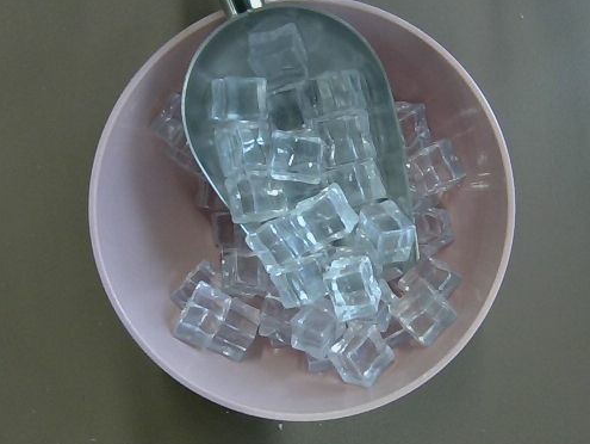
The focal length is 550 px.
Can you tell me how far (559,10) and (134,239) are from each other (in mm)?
302

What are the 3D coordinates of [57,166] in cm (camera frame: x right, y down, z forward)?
(-15.4, -3.6, 36.9)

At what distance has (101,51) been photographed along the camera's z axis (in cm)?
37.2

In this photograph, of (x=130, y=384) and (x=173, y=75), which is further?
(x=130, y=384)

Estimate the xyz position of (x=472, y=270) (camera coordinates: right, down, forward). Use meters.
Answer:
(0.092, 0.025, 0.279)

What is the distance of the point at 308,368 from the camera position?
29.9 centimetres

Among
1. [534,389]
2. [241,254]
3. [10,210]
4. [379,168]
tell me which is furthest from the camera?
[10,210]

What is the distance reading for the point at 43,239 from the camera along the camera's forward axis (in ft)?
1.21

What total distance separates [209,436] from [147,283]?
4.92 inches

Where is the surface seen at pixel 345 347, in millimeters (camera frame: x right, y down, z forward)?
(25, 63, 274)

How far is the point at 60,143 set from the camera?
1.213ft

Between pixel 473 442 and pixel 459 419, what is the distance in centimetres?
1.7

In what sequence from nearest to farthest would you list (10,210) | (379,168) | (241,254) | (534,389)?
(379,168)
(241,254)
(534,389)
(10,210)

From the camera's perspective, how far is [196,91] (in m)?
0.26

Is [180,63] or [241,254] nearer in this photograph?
[180,63]

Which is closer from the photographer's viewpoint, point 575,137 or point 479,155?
point 479,155

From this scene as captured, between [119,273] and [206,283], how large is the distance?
4.9cm

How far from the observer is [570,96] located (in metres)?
0.35

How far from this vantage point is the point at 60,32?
1.226ft

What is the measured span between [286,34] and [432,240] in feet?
0.45

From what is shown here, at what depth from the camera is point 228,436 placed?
1.162 ft

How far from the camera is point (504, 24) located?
1.170 ft

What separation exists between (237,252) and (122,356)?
0.12 m
